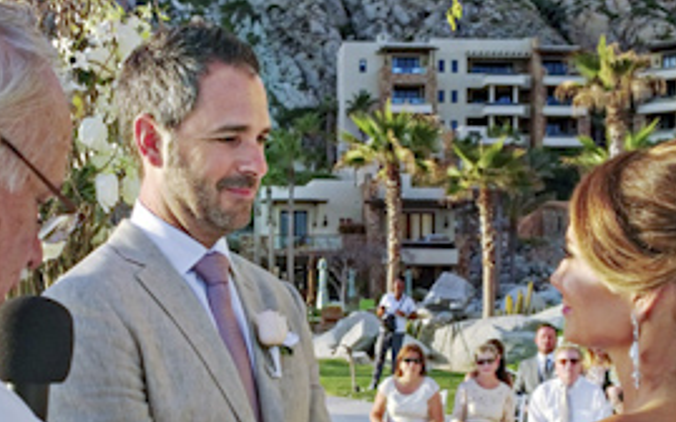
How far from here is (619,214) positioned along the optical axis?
235 centimetres

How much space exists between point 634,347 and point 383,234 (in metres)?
63.9

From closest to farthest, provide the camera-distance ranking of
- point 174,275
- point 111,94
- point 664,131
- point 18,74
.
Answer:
point 18,74 < point 174,275 < point 111,94 < point 664,131

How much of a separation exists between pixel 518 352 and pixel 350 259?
1611 inches

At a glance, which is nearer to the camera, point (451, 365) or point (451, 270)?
point (451, 365)

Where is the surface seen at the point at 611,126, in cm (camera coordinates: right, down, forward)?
(993, -302, 4224)

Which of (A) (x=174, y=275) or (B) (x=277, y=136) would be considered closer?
(A) (x=174, y=275)

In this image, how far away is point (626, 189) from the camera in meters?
2.37

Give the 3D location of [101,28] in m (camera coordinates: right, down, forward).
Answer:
(-0.67, -0.52, 3.34)

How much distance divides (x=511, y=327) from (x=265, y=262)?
36.0 m

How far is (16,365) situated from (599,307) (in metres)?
1.22

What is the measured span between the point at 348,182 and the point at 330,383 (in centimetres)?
4697

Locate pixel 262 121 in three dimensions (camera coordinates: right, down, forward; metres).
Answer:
(-0.18, -0.21, 2.72)

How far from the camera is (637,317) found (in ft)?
7.86

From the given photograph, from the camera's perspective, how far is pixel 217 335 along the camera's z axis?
2.55m

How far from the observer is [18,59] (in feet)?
4.52

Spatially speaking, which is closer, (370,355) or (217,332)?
(217,332)

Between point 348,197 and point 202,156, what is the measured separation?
217 ft

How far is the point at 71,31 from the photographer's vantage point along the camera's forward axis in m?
3.40

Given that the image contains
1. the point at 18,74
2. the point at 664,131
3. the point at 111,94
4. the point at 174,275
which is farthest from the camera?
the point at 664,131

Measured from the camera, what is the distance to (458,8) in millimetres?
3915

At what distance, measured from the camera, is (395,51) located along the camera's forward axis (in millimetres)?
78165

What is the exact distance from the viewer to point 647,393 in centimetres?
239
